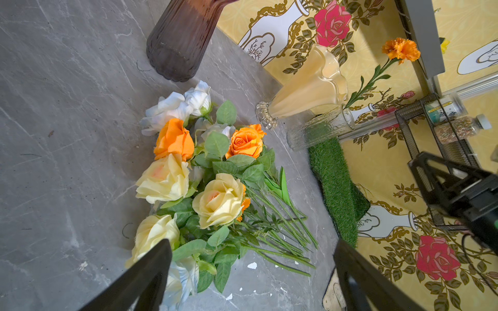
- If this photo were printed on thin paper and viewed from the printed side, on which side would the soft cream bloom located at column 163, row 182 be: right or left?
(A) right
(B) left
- B
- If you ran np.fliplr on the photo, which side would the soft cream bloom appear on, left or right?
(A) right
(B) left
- A
